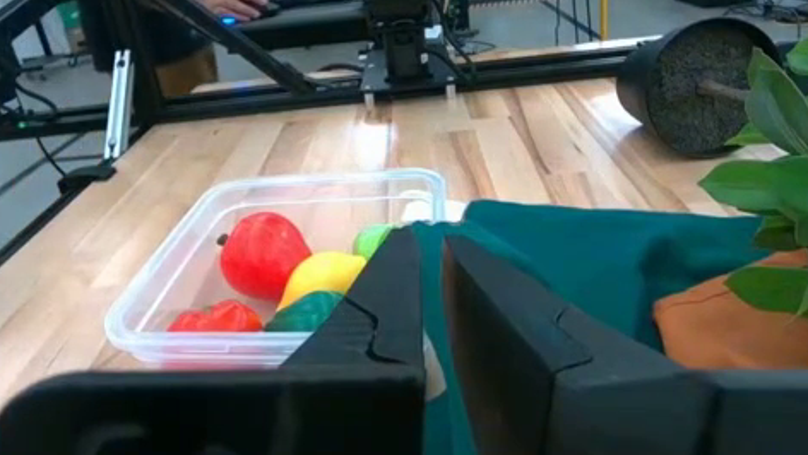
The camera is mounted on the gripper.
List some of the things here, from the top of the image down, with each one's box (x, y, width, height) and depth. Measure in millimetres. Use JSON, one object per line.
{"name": "black plant pot", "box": [616, 17, 166, 140], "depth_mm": 493}
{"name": "clear plastic container", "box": [104, 169, 341, 200], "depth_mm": 398}
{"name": "red toy tomato", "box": [221, 212, 91, 91], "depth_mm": 354}
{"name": "light green toy fruit", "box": [353, 224, 41, 36], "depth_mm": 351}
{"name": "yellow toy lemon", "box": [277, 251, 89, 60], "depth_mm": 332}
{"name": "red toy tomato", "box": [168, 299, 94, 33], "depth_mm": 301}

